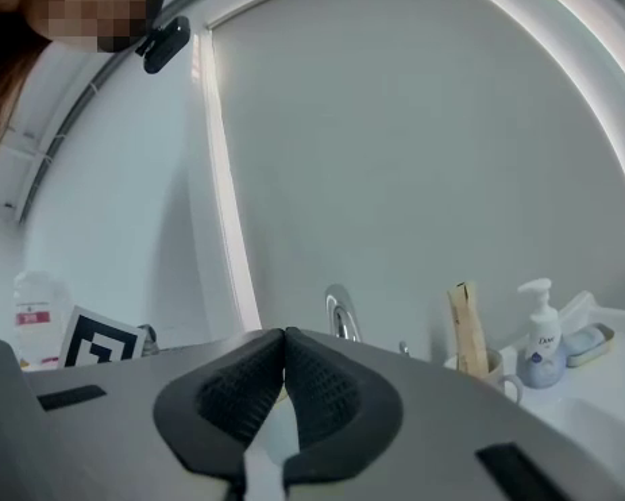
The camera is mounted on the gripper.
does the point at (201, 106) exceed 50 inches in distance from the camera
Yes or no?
No.
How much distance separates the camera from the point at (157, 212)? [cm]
It's about 44.1 centimetres away.
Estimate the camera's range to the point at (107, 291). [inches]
Close to 18.9 inches.
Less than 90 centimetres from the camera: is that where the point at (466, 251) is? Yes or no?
Yes.
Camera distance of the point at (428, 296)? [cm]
45.5 centimetres from the camera.
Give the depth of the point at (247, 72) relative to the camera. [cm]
Looks like 61.2 centimetres.
